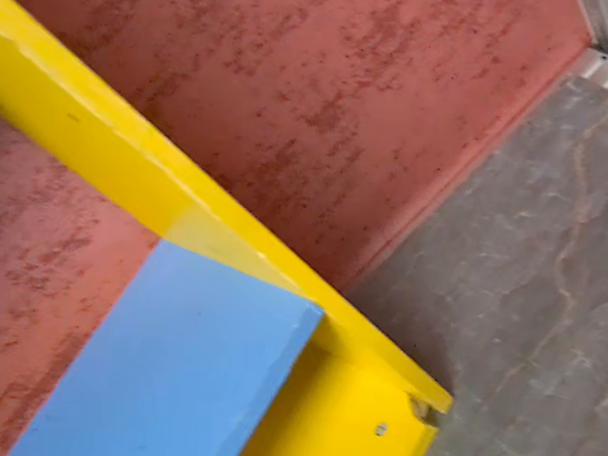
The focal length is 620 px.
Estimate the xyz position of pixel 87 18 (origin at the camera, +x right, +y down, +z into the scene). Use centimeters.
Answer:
(-12.6, -11.9, 45.9)

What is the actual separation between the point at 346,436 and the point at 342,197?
0.652ft

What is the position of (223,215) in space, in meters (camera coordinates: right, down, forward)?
(-0.034, -0.003, 0.315)

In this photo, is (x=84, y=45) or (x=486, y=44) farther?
(x=486, y=44)

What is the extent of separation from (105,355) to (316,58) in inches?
9.89

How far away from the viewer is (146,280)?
1.596ft

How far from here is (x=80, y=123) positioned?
317 millimetres

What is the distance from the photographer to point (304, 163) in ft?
1.759

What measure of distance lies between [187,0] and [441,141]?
22.8cm

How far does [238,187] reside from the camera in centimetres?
52.8

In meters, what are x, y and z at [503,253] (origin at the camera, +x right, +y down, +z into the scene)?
(0.156, 0.018, 0.466)

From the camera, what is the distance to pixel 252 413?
330 millimetres

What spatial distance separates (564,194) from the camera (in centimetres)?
45.7

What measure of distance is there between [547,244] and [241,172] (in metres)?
0.242

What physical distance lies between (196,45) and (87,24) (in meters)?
0.065

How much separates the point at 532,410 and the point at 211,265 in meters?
0.227

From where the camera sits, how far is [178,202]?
0.341m

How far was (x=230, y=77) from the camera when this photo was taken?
1.623ft

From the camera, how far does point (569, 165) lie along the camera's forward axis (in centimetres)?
47.0
